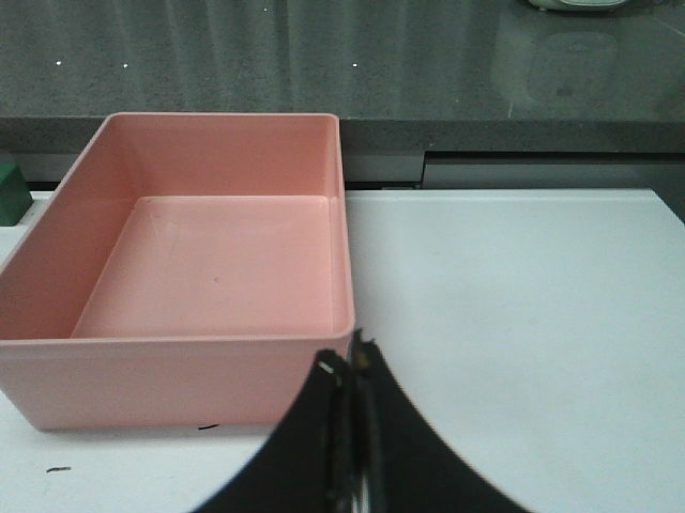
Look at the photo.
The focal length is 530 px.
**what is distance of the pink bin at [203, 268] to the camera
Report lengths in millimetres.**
Approximately 514 millimetres.

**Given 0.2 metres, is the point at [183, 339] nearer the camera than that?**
No.

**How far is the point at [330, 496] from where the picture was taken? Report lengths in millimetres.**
Looks like 66 millimetres.

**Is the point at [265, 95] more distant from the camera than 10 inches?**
Yes.

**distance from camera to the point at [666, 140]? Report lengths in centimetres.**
Looks like 60.5 centimetres.

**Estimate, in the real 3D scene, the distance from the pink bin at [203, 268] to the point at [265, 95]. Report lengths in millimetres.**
Looks like 231 millimetres.

